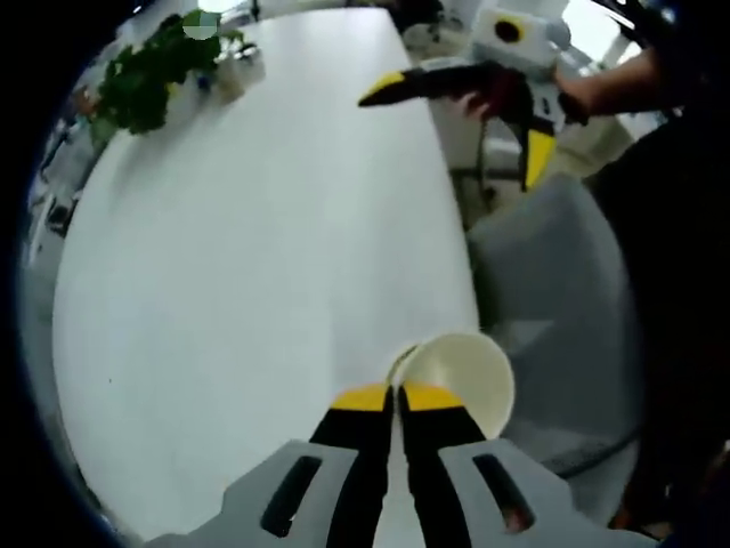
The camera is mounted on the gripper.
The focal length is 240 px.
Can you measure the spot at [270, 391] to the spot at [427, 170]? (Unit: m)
They're about 0.344 m apart.
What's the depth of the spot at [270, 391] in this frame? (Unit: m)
It's about 0.218 m away.
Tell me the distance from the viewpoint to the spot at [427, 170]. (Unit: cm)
Estimated at 32.0 cm.
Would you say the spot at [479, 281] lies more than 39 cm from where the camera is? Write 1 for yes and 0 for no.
0
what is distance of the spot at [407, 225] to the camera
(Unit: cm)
About 29.0 cm from the camera.
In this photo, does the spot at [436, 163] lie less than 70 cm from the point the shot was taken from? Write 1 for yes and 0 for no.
1
